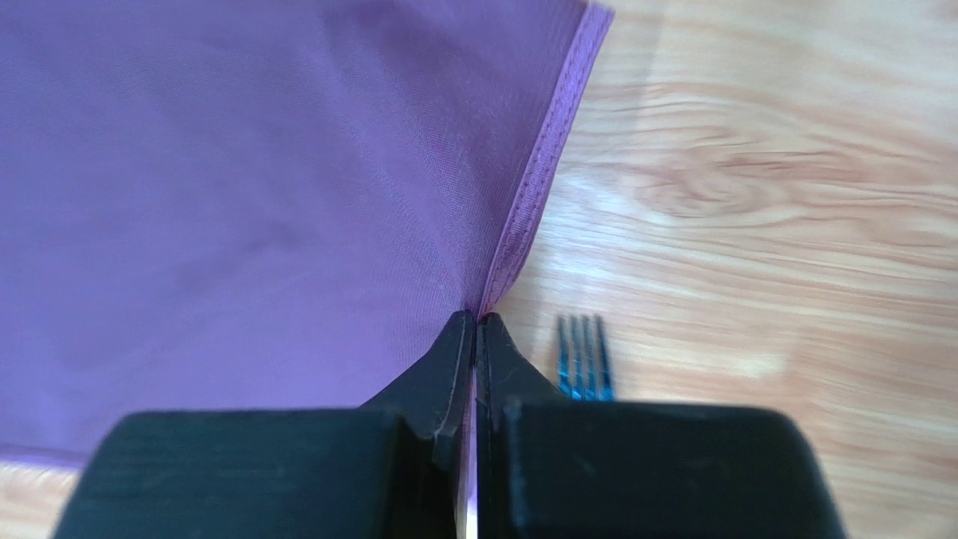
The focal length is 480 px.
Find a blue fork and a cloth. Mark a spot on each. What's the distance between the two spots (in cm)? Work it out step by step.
Blue fork: pixel (584, 345), depth ~ 20.0 cm
Cloth: pixel (278, 158), depth ~ 17.7 cm
Difference in the image plane ~ 13.9 cm
Depth difference = 20.0 - 17.7 = 2.3 cm
Straight-line distance = sqrt(difference in the image plane**2 + depth difference**2) = sqrt(13.9**2 + 2.3**2) = 14.1 cm
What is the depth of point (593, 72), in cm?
16.4
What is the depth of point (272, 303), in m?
0.200
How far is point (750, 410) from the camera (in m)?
0.034
